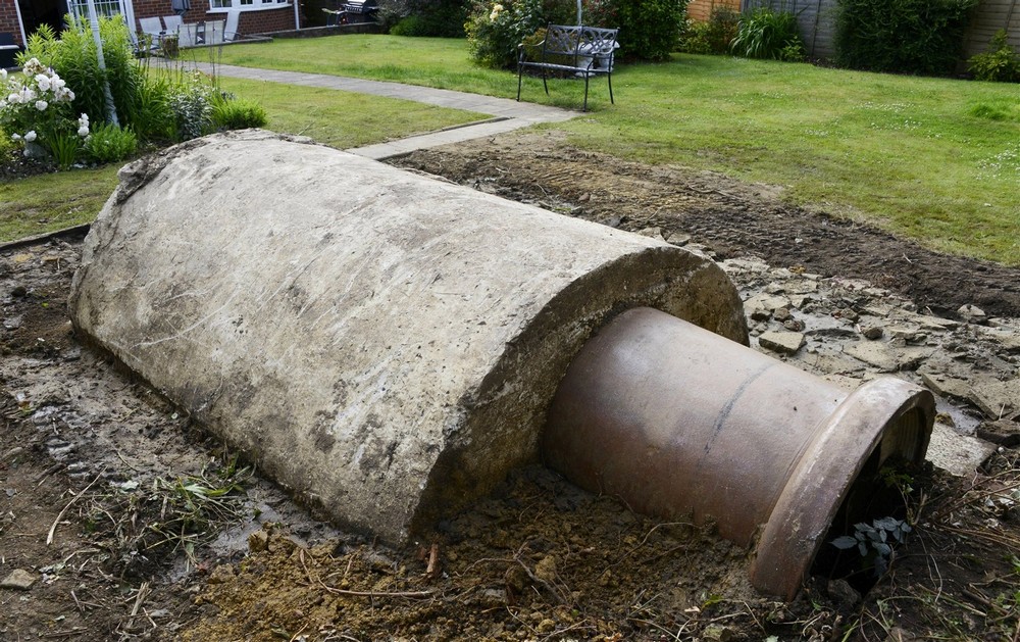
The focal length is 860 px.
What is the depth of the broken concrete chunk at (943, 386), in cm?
411.7
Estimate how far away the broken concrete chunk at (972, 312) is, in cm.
487.1
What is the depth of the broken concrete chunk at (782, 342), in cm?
455.9
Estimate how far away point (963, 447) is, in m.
3.529
